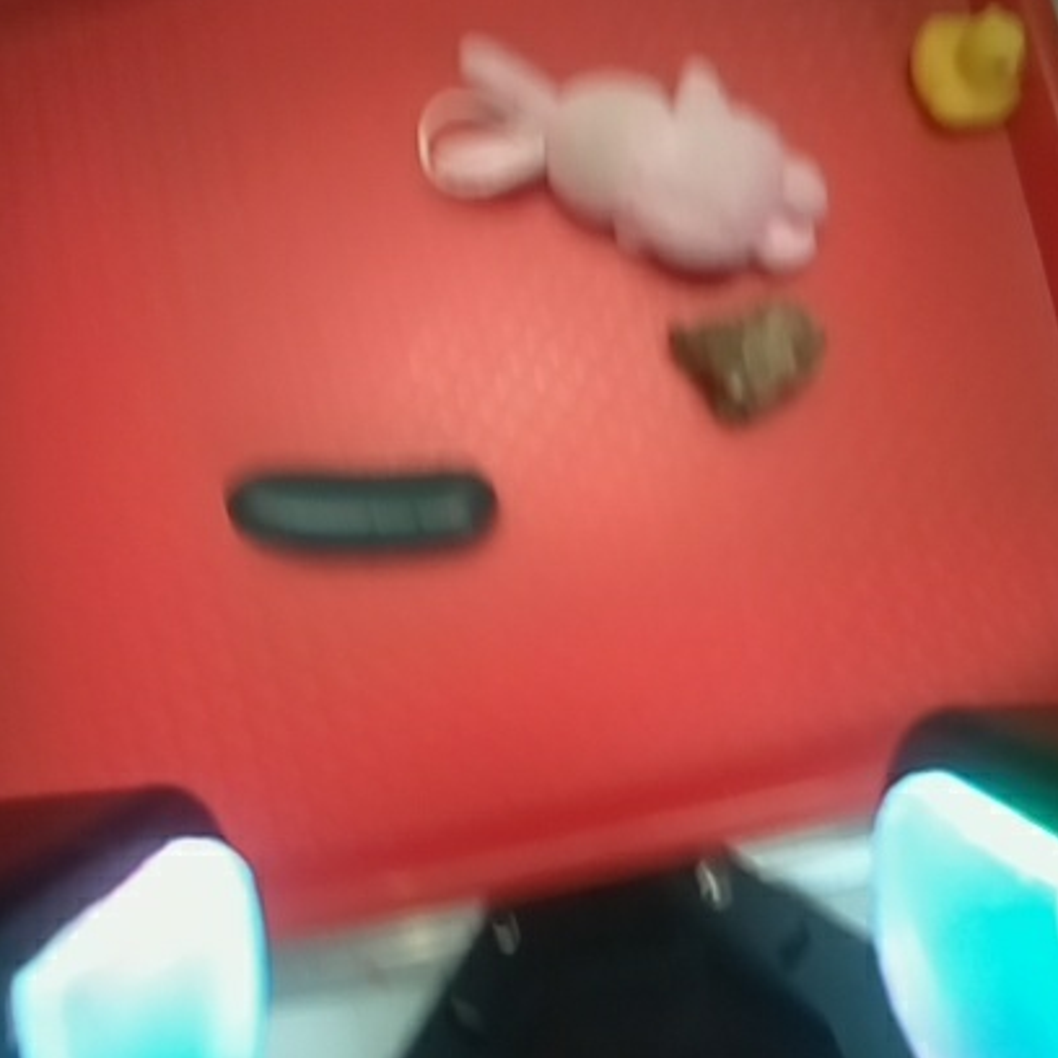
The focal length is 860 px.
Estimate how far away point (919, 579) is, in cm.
25.3
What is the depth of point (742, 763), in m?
0.25
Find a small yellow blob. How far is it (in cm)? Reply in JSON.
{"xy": [965, 63], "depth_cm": 24.0}
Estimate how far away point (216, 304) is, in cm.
25.2
